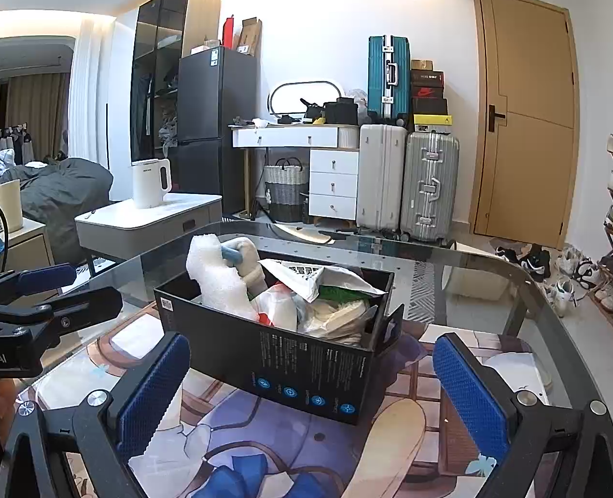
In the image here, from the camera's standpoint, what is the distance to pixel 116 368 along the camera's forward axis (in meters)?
0.217

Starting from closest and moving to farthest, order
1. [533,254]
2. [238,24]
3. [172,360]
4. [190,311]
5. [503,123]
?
[172,360] < [190,311] < [533,254] < [503,123] < [238,24]

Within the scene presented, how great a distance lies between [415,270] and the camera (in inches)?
18.96

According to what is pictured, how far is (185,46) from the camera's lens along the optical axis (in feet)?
6.682

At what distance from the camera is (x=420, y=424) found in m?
0.182

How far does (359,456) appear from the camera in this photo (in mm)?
160

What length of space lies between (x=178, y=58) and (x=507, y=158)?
300.5 centimetres

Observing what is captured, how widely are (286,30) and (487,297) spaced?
2.695 m

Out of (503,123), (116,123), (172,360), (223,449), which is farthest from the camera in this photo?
(116,123)

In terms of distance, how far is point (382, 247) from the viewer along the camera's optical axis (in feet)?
1.860

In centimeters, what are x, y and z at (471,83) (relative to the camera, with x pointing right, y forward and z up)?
(126.2, 175.7, 128.4)

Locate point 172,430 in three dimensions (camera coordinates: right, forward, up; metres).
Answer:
(-0.098, 0.169, -0.131)

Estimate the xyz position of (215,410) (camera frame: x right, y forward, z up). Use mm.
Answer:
(-70, 193, -122)

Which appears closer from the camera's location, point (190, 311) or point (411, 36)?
point (190, 311)

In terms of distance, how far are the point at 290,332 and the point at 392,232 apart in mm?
1862

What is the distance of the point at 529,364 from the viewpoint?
0.737 feet

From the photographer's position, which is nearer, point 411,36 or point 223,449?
point 223,449

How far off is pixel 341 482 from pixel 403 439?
57 millimetres

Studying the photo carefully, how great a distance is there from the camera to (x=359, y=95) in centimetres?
195.3

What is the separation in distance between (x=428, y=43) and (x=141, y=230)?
2330 millimetres

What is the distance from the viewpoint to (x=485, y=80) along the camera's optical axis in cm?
169.9

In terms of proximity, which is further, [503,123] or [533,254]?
[503,123]

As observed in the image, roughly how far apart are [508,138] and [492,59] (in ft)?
2.171
